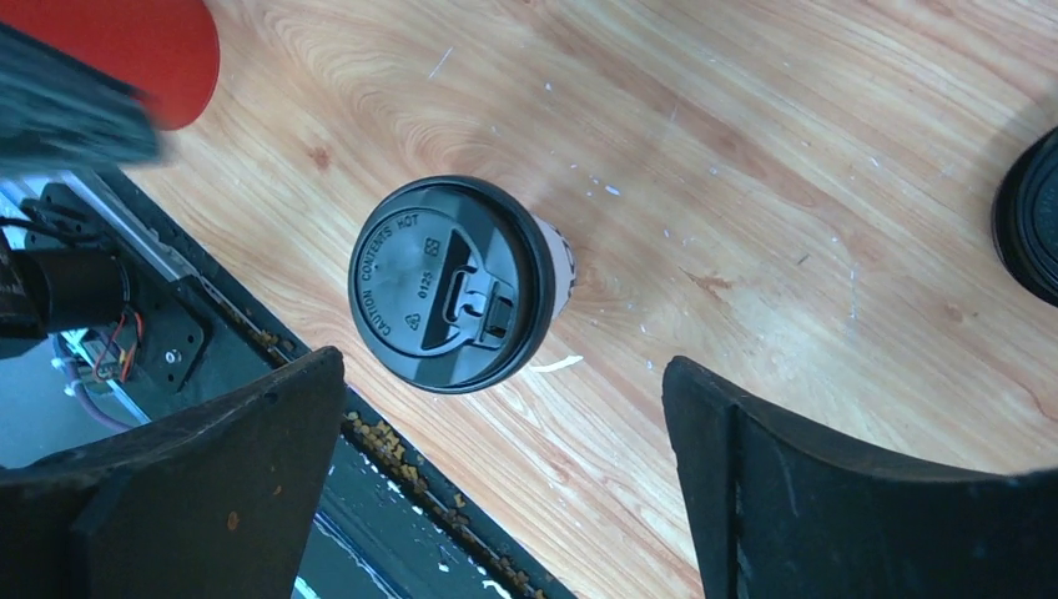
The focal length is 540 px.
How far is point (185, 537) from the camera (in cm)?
8.0
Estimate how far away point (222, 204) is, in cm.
39.1
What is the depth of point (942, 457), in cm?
26.3
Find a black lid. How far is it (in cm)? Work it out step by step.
Location: (449, 267)
Opposite edges: (451, 176), (451, 392)
Size in pixels = 392 - 176 = 216 px
True size ≈ 8.4 cm
Depth = focal length * true size / size in pixels = 540 * 8.4 / 216 = 21.0 cm
